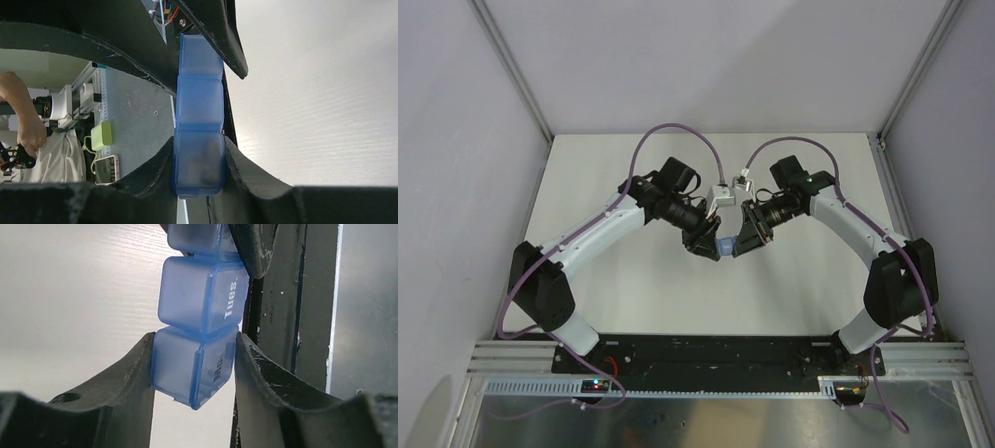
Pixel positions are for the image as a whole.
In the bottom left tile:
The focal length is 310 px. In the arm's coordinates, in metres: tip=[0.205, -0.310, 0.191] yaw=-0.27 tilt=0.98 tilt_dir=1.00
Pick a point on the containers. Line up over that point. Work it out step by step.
Containers: at (200, 297)
Where the gripper would land: (197, 339)
Gap right in the image ~ -0.016 m
Gap up in the image ~ 0.019 m
Image right, in the arm's axes = (cos(yaw), sin(yaw)) = (cos(-0.27), sin(-0.27)) = (0.964, -0.267)
Image up, in the arm's axes = (-sin(yaw), cos(yaw)) = (0.267, 0.964)
Move = gap right * image right + gap up * image up = -0.016 * (0.964, -0.267) + 0.019 * (0.267, 0.964) = (-0.010, 0.023) m
Target = tip + move = (0.205, -0.310) + (-0.010, 0.023) = (0.195, -0.287) m
Length of the move = sqrt((-0.010)**2 + 0.023**2) = 0.025 m
Lined up before moving (within 0.02 m)? 0.025 >= 0.02, so no
